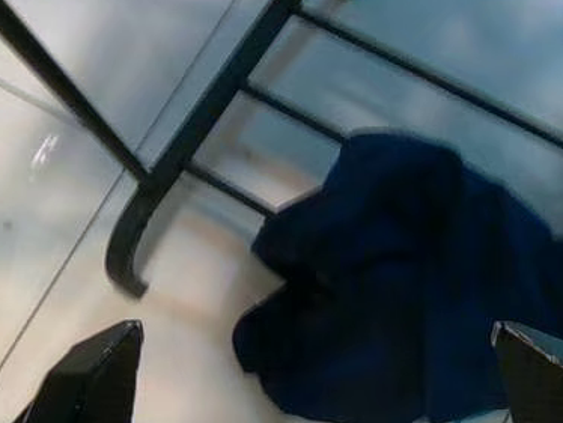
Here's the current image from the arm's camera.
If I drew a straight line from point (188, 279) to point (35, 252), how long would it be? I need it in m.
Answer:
0.190
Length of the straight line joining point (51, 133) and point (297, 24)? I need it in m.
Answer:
0.334
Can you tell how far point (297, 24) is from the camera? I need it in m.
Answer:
0.776
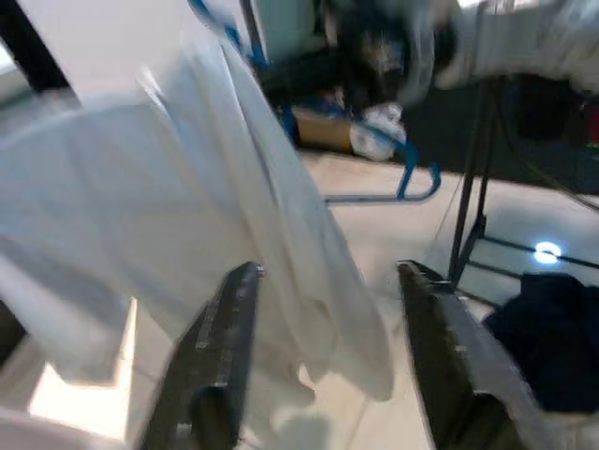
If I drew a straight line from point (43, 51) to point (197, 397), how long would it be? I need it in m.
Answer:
1.043
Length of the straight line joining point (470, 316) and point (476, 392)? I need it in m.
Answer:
0.020
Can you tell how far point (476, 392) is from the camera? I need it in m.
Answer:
0.066
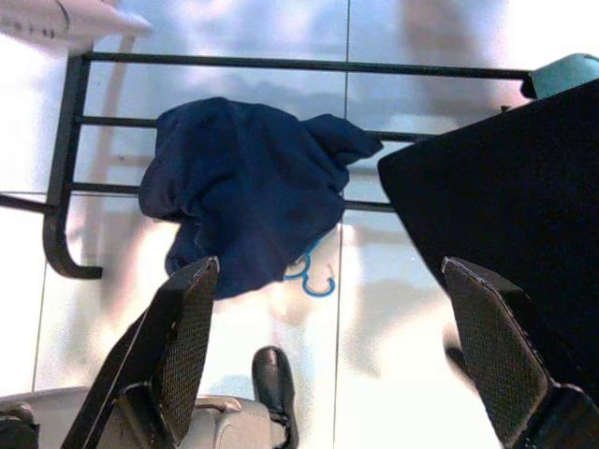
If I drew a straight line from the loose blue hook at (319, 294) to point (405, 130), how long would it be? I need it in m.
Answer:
0.336
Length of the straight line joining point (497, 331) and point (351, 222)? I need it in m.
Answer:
0.604
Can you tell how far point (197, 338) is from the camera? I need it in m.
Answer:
0.091
